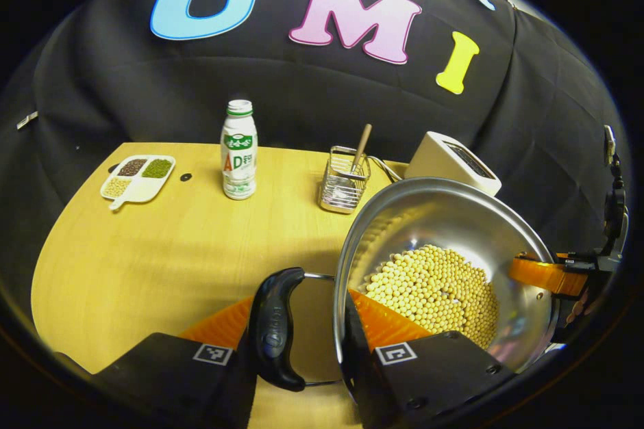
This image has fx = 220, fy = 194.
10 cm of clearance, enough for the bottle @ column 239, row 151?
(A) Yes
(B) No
A

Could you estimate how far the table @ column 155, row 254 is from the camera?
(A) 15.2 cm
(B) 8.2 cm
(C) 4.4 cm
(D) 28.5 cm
D

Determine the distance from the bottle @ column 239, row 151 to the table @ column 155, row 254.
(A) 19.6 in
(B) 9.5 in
B

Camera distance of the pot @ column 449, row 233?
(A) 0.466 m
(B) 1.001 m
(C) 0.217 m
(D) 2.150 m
C

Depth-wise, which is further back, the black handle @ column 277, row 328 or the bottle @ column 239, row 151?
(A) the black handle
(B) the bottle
B

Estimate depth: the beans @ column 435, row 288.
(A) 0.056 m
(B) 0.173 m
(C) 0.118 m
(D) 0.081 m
B

